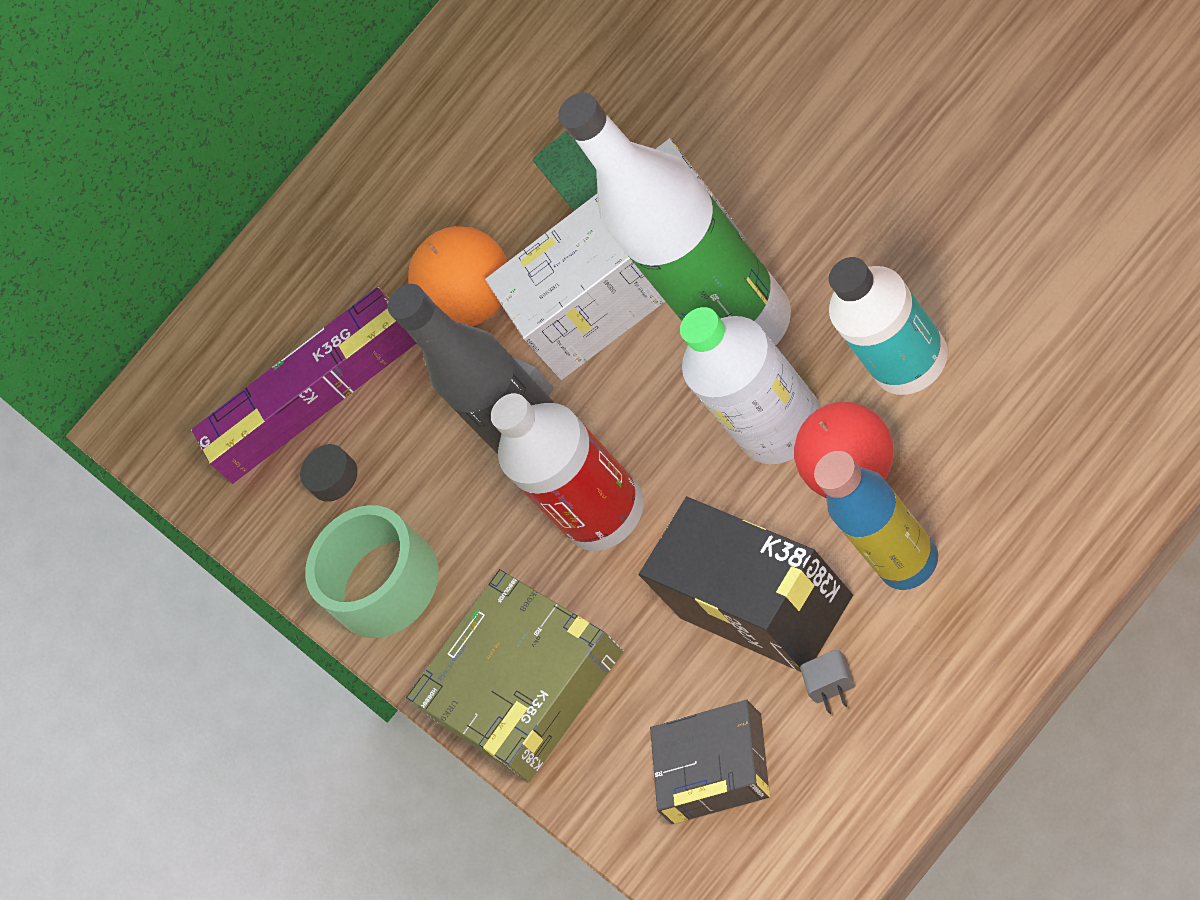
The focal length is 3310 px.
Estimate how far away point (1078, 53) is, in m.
2.558
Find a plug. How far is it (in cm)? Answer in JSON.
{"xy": [827, 677], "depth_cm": 236.4}
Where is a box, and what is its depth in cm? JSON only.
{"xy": [302, 387], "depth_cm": 269.6}
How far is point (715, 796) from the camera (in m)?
2.353
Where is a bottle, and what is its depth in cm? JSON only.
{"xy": [566, 472], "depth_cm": 244.5}
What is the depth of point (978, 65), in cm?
259.6
